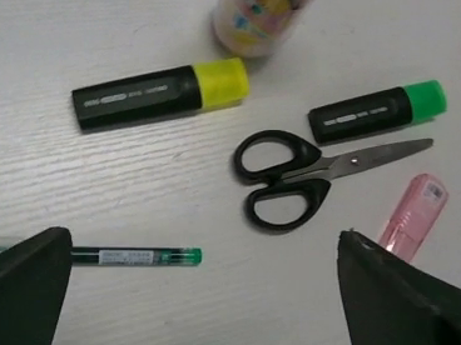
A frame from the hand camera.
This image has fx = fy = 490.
> Which side would I find the black-handled scissors at pixel (302, 176) on relative to my fingers, left or right?
Should be right.
> How far is the black-handled scissors at pixel (302, 176) beyond where the jaws currently end, along the gripper axis? No need to be exact.
Around 0.12 m to go.
